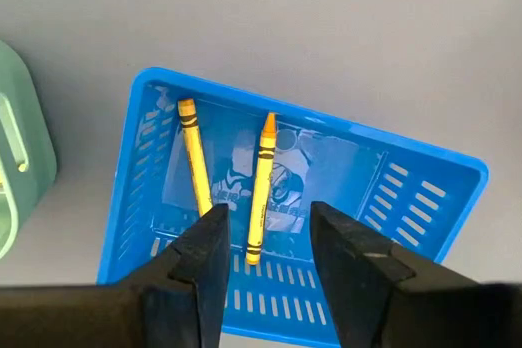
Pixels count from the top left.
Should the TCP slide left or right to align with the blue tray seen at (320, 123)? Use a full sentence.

Measured against the claw, the blue tray seen at (320, 123) lies right.

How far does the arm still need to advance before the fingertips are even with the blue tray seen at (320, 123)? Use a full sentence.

Counting only the direction the gripper points, the blue tray seen at (320, 123) is ahead of the jaw tips by 0.027 m.

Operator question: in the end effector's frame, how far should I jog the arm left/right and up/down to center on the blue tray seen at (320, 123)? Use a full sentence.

In the end effector's frame, pointing the fingers straight at the blue tray seen at (320, 123) calls for a shift of 0.020 m to the right and 0.027 m up.

